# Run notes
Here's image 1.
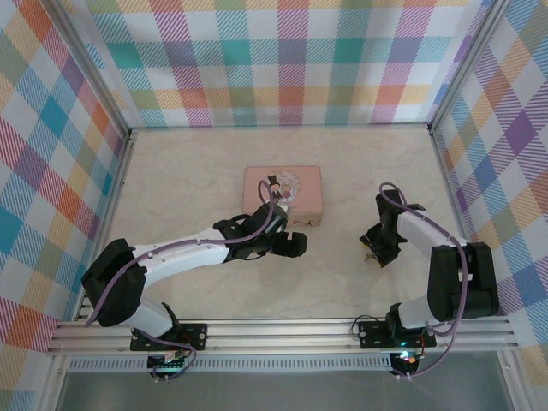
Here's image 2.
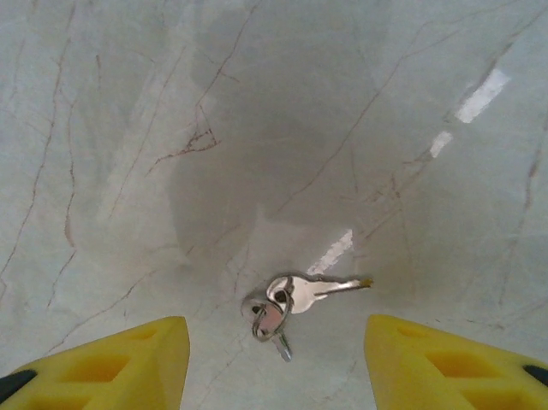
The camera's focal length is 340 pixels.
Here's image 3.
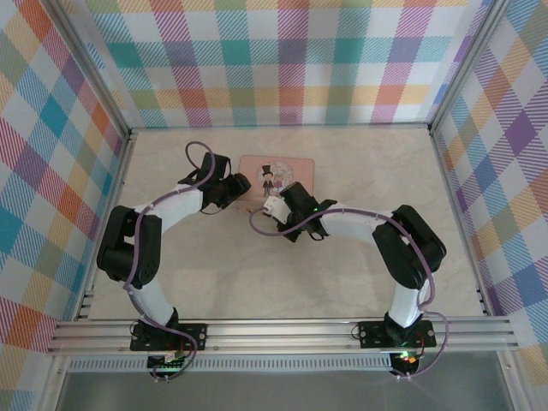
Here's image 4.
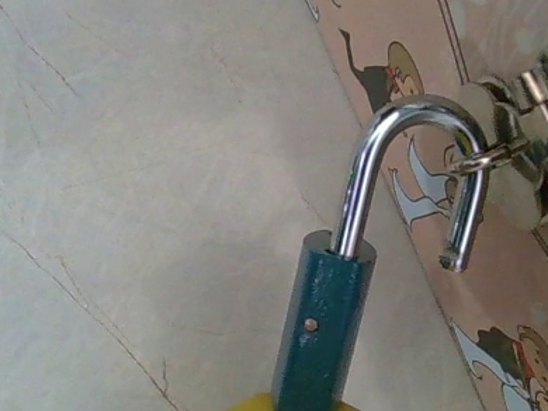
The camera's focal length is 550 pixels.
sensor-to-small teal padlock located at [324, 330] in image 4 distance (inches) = 3.0
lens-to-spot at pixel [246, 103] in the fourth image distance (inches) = 5.3
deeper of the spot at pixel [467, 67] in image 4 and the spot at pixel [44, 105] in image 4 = spot at pixel [44, 105] in image 4
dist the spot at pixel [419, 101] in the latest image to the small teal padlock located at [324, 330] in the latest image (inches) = 1.3
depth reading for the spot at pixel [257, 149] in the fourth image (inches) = 5.2
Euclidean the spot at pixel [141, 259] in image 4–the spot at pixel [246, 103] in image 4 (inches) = 1.8
